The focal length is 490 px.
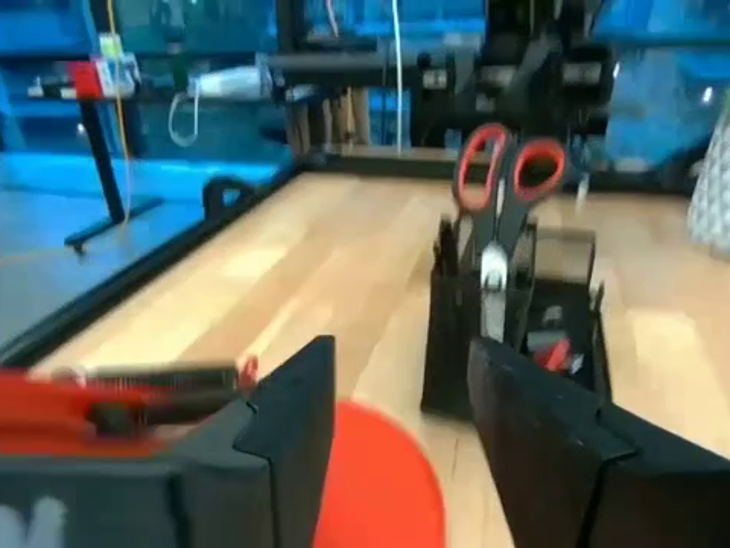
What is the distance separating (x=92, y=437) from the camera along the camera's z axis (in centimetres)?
12.8

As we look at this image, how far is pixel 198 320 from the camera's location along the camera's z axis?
40.8cm

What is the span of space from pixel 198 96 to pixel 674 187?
183.5 centimetres

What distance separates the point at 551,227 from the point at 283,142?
2.74 metres

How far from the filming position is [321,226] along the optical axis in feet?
1.94

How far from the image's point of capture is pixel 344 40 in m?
1.12

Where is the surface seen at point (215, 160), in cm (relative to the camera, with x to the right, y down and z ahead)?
(-110.4, -83.2, 358.6)

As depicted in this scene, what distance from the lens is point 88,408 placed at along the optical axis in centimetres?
12.7

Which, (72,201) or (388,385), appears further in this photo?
(72,201)

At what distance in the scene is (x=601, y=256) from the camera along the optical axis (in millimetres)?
511

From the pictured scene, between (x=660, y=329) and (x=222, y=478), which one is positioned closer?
(x=222, y=478)

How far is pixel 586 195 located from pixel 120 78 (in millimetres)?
2180

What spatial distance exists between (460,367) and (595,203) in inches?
18.06

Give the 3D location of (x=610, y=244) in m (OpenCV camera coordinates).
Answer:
(0.264, -0.032, 0.537)

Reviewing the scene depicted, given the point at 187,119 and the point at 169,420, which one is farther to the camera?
the point at 187,119

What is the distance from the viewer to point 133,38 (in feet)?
11.12

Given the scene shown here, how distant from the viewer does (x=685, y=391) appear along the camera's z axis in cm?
32.8
